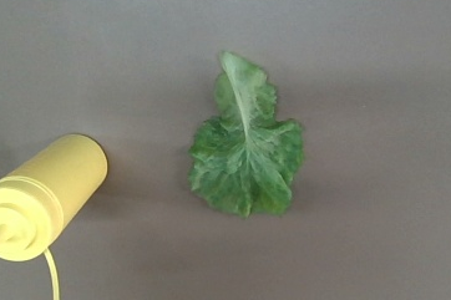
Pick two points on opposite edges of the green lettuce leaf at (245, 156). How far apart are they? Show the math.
Physical size ≈ 14.1 cm
Edges: (228, 211), (270, 83)
Apparent size = √((270 - 228)² + (211 - 83)²) = 135 px
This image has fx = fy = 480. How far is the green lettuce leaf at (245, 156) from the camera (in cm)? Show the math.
Depth = focal length × physical size / apparent size = 480 × 14.1 / 135 = 50.1 cm
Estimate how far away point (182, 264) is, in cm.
55.5
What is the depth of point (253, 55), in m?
0.467
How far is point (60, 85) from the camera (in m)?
0.484
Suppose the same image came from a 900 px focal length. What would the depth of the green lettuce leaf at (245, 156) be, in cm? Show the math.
Depth = focal length × physical size / apparent size = 900 × 14.1 / 135 = 94.0 cm
